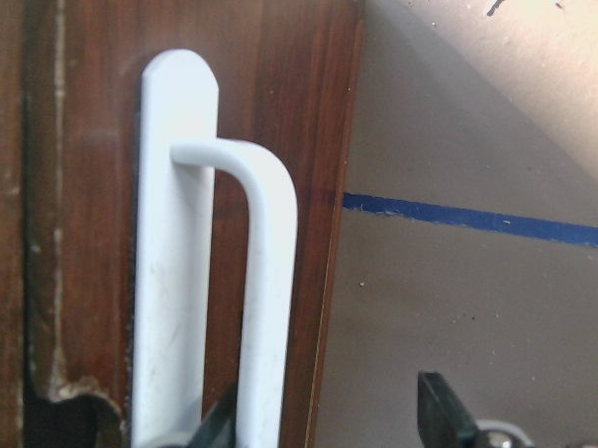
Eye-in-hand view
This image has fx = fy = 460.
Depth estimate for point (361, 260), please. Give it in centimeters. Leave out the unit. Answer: 27.1
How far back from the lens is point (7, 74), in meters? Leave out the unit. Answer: 0.087
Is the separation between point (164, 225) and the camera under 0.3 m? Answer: yes
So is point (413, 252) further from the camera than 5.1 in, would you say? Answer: yes
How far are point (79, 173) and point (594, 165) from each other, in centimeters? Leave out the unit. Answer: 22.1
